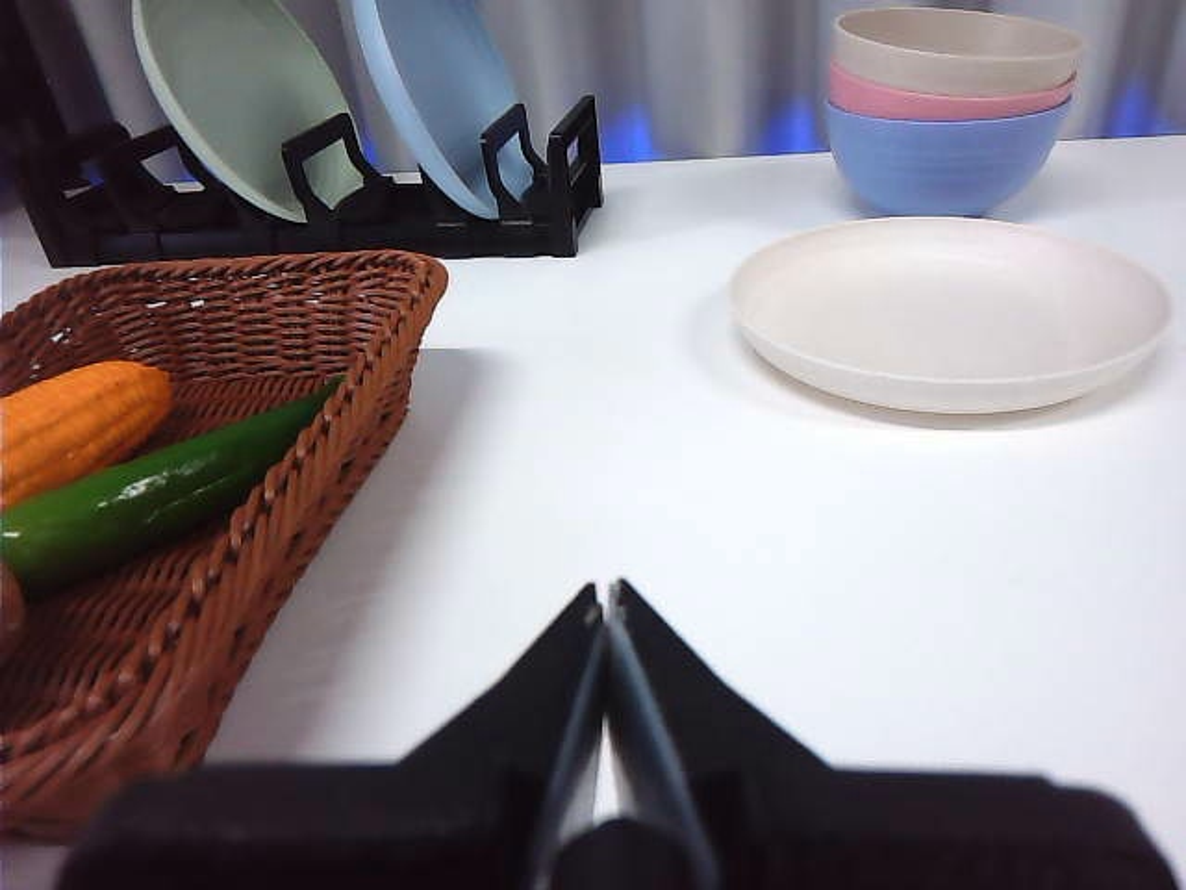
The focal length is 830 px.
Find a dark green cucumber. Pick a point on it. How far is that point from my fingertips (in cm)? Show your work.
Where the fingertips would meet: pixel (614, 643), depth ≈ 12.3 cm
Dark green cucumber: pixel (158, 490), depth ≈ 29.4 cm
Ahead = object depth - fingertip depth = 29.4 - 12.3 = 17.1 cm
Right of the fingertips ≈ -15.8 cm
Down from the fingertips ≈ -1.3 cm
Straight-line distance = sqrt(ahead^2 + right^2 + down^2) = sqrt(17.1^2 + (-15.8)^2 + (-1.3)^2) = 23.3 cm
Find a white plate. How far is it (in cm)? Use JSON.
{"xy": [949, 312], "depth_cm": 44.1}
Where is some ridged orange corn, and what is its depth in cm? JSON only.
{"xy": [75, 427], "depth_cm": 31.6}
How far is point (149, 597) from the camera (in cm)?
28.6
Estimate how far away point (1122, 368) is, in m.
0.34
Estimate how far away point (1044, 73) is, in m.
0.48
